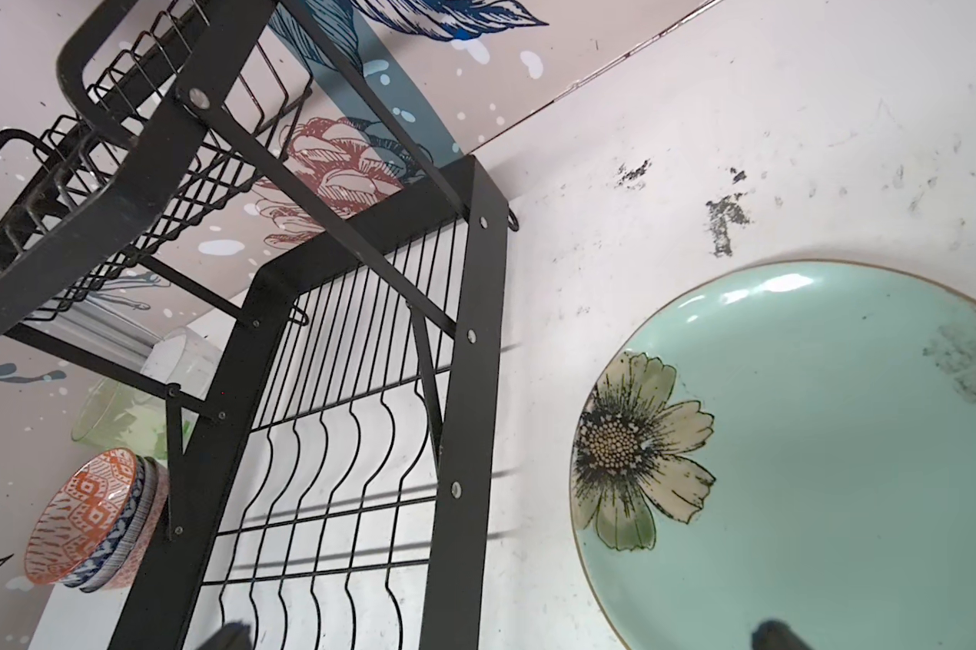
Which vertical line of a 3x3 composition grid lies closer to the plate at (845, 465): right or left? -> right
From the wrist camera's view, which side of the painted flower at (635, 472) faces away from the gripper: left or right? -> right
